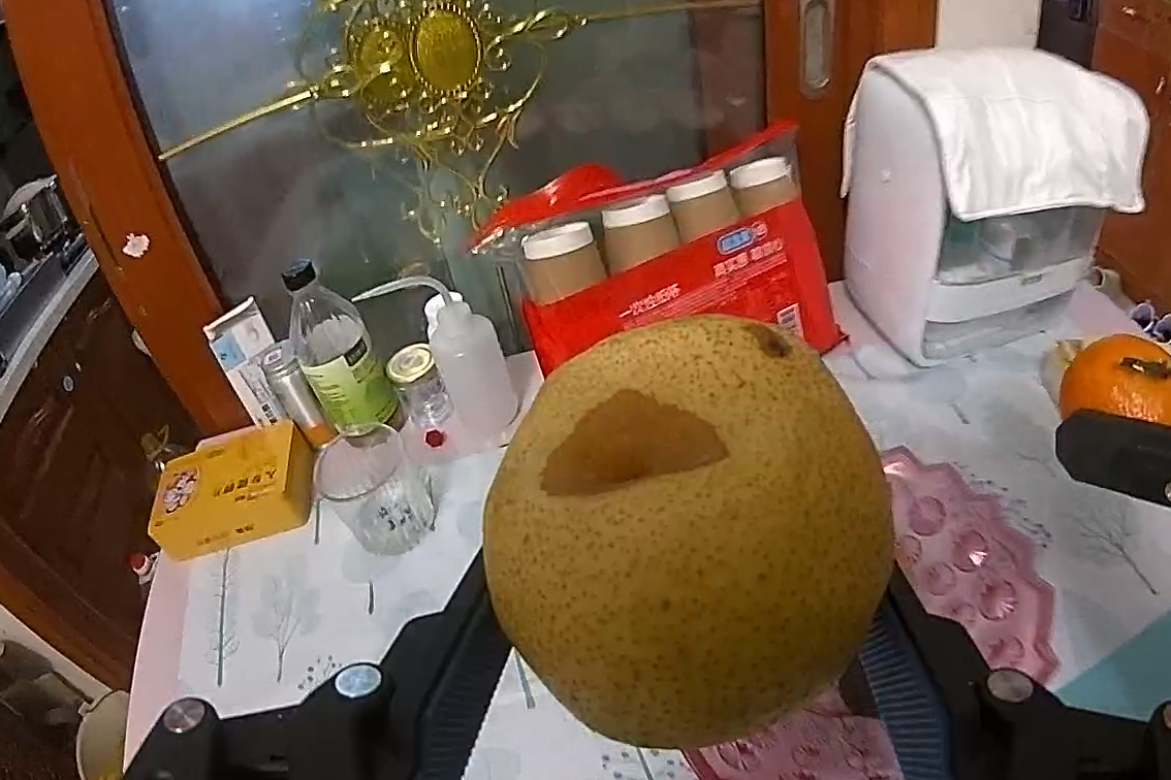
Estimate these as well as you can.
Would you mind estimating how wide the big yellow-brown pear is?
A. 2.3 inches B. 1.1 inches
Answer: A
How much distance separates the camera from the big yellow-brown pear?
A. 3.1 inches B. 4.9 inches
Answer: A
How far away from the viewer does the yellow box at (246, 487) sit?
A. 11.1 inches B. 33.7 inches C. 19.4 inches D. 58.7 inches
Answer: C
